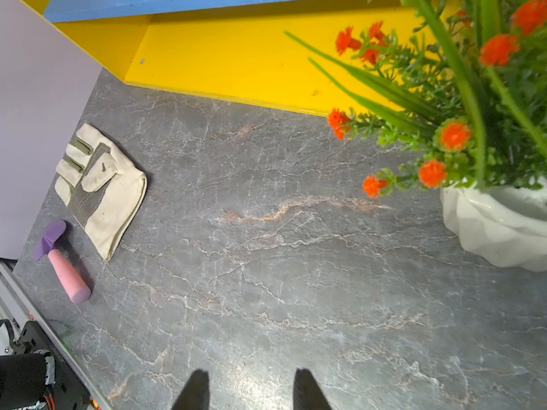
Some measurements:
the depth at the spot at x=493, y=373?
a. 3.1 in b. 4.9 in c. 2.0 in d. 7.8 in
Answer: d.
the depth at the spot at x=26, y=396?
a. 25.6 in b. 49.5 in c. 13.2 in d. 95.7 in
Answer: c.
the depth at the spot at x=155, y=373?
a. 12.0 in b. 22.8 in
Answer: a.
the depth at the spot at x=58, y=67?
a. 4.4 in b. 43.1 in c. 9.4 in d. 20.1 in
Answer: d.
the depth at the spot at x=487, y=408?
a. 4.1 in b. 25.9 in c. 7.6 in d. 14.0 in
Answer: c.
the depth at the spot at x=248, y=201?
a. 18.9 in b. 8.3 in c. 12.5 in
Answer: c.
